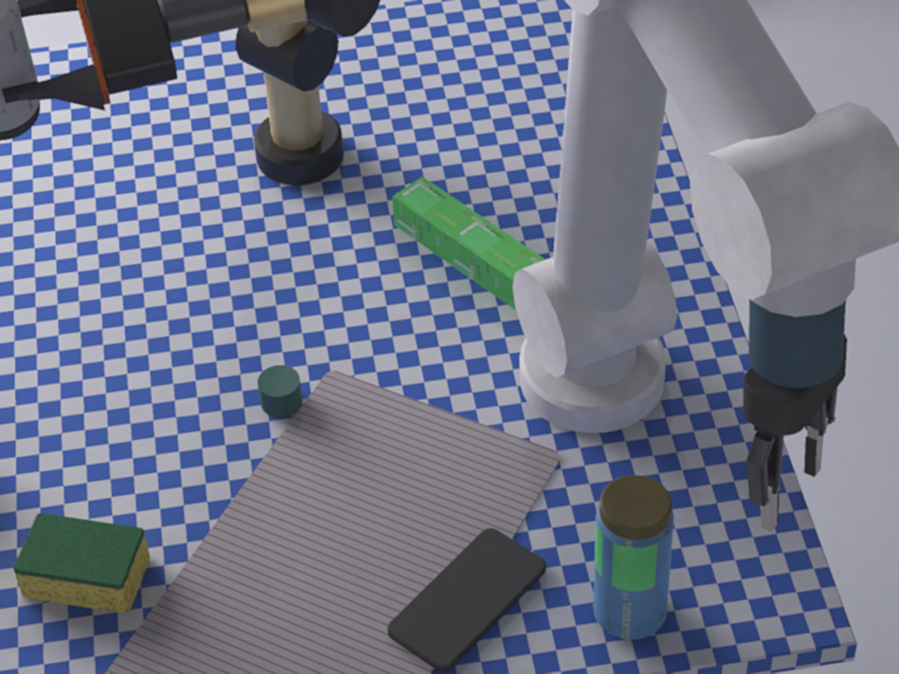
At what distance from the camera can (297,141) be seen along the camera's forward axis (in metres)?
2.037

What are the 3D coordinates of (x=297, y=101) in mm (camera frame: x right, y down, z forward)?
(-152, -236, 1999)

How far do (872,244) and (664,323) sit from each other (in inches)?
17.71

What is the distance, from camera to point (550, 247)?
198.4 centimetres

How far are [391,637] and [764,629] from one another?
310 mm

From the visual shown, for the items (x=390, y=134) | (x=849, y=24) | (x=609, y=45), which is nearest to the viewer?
(x=609, y=45)

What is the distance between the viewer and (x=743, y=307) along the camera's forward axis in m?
3.201

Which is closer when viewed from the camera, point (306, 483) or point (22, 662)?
point (22, 662)

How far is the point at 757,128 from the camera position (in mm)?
1325

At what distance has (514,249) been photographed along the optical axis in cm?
192.6

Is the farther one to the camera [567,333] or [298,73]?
[298,73]

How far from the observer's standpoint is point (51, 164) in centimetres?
209.6

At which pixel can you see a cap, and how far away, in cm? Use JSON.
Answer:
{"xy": [280, 391], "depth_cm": 182.2}

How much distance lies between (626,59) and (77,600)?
2.146 ft

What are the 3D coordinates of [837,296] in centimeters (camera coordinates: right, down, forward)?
(26.4, -2.8, 135.8)

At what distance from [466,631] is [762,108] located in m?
0.553

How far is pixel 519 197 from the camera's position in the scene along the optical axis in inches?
80.14

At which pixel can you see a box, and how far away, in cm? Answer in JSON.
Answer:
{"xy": [462, 238], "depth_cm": 193.9}

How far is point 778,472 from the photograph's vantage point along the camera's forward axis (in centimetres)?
147.5
